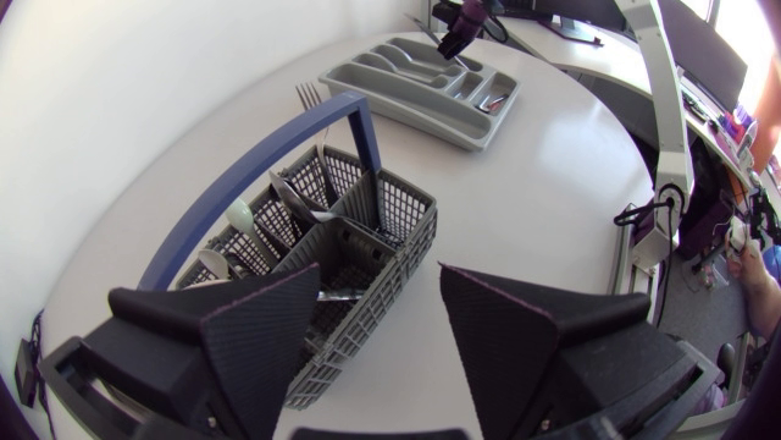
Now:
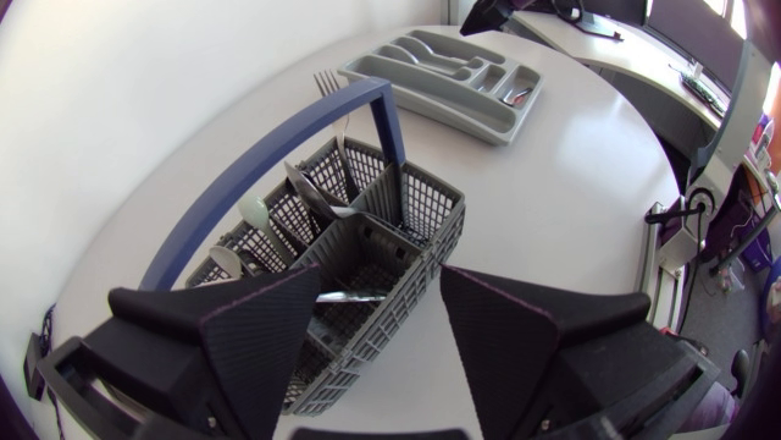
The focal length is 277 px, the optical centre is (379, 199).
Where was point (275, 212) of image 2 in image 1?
[259, 216]
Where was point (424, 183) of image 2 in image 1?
[398, 189]
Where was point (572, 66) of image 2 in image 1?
[550, 72]
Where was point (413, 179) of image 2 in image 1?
[388, 185]
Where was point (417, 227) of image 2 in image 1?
[394, 230]
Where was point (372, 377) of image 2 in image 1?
[354, 371]
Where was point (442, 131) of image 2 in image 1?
[419, 137]
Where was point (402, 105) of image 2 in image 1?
[380, 113]
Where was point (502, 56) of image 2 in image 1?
[479, 64]
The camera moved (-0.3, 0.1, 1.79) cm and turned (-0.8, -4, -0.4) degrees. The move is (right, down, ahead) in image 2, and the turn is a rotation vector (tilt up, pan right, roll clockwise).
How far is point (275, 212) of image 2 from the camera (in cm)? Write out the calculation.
In image 1: (259, 216)
Lens distortion: small
With the camera's turn undone = (259, 216) rotated by (0.8, 4, 0.4) degrees = (281, 211)
Parallax in x = 281 − 275 = 6 px, too small to triangulate
Depth ≈ 25.7 cm
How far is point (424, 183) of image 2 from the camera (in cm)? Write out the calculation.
In image 1: (398, 189)
Lens distortion: small
With the camera's turn undone = (398, 189) rotated by (0.8, 4, 0.4) degrees = (418, 185)
Parallax in x = 418 − 424 = -6 px, too small to triangulate
Depth ≈ 25.1 cm
